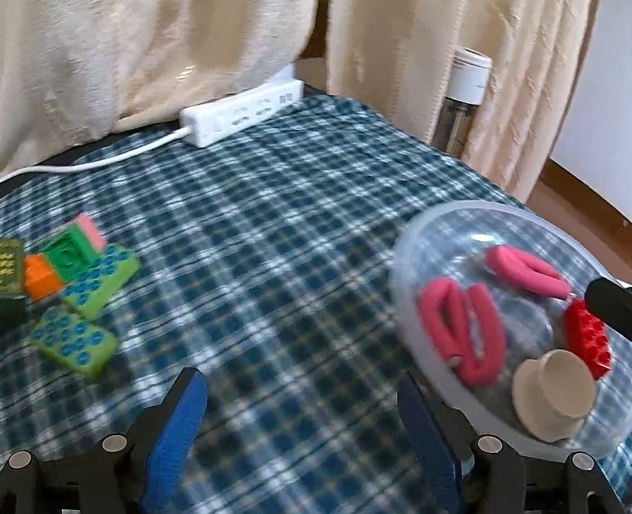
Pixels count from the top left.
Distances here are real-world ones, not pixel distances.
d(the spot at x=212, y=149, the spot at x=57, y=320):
10.1in
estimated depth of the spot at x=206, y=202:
11.8in
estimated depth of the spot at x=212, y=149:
14.6in
